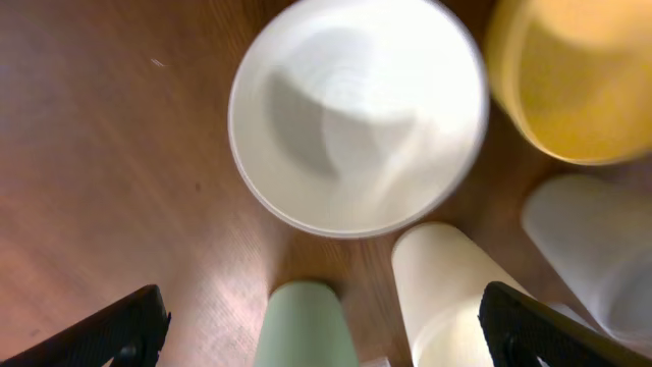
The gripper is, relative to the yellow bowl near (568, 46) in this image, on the left.
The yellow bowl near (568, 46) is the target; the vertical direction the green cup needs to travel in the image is up.
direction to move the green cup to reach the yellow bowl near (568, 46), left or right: right
